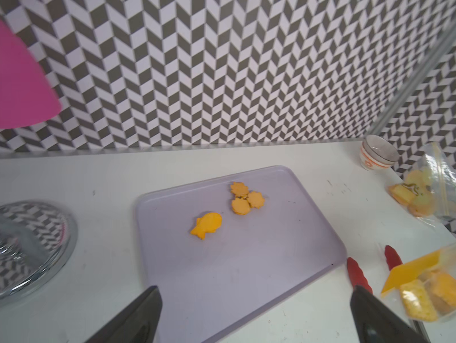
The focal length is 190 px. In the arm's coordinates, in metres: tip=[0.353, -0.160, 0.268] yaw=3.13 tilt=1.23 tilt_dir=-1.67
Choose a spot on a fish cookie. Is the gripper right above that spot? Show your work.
Fish cookie: at (206, 226)
Going straight down, the gripper lands at: (200, 342)
Error right in the image ~ -0.010 m, ignoring height (the point only appears right of the landing spot because of the viewpoint)
Error up in the image ~ 0.164 m
Image right, in the arm's axes = (cos(yaw), sin(yaw)) = (cos(3.13), sin(3.13)) = (-1.000, 0.012)
Image up, in the arm's axes = (-sin(yaw), cos(yaw)) = (-0.012, -1.000)
Move = error right * image right + error up * image up = -0.010 * (-1.000, 0.012) + 0.164 * (-0.012, -1.000) = (0.008, -0.164) m
Target = tip + move = (0.353, -0.160) + (0.008, -0.164) = (0.361, -0.324) m
Length of the move = sqrt(0.008**2 + (-0.164)**2) = 0.164 m
Lined up (within 0.02 m)? 0.164 >= 0.02, so no
